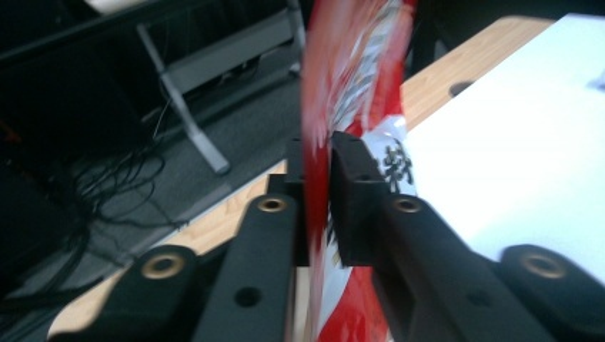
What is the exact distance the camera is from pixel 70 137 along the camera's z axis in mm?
1377

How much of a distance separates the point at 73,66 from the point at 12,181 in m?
0.462

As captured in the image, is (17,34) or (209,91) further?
(209,91)

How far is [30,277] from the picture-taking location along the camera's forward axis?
3.671 feet

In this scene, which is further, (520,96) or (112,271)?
(112,271)

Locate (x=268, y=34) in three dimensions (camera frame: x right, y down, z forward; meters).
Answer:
(-0.173, -0.701, 1.585)

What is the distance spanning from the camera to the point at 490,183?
288 mm

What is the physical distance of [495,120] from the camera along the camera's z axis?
346 mm

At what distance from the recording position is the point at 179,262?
62 millimetres

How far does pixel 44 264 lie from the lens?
1151 mm

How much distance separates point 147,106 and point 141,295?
171.5 centimetres

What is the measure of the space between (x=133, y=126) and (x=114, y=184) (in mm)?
283

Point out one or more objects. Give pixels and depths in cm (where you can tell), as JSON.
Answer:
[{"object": "blurred packet", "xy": [353, 86]}, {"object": "tabletop", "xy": [500, 164], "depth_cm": 30.1}]

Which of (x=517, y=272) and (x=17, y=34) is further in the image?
(x=17, y=34)

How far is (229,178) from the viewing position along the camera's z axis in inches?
51.35

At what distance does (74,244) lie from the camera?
1.197m

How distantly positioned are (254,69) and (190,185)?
3.404 ft

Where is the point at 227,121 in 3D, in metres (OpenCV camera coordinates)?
(-0.393, -0.259, 1.622)
